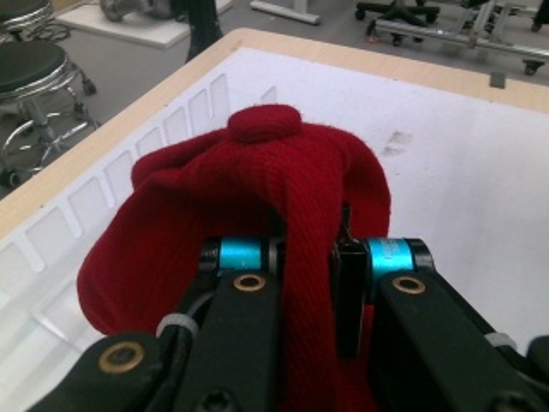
What is the true 3D distance from the red fabric at [283, 181] to the point at [544, 280] in cm? Answer: Approximately 32.3 centimeters.
Find the distance between the point at [299, 266] and the point at [440, 74]. In cm, please. Answer: roughly 58.6 centimeters
What's the z-distance of the red fabric at [283, 181] from the camera in cm? Answer: About 8.5 centimeters from the camera.
Work out how far the point at [129, 28] is from the point at [93, 105]. In cm, please. Answer: approx 76.8 centimeters
Which one is less deep in the scene, the point at [299, 266] or the point at [544, 280]? Answer: That's the point at [299, 266].
So how far away from us is the point at [129, 28] in this picture in cm? Answer: About 215.6 centimeters.
For this photo, is the point at [93, 105] or the point at [368, 299] closer to the camera? Answer: The point at [368, 299].
Report the depth value at the point at [450, 124]. In cm, please. Answer: I'd say 45.5 centimeters.
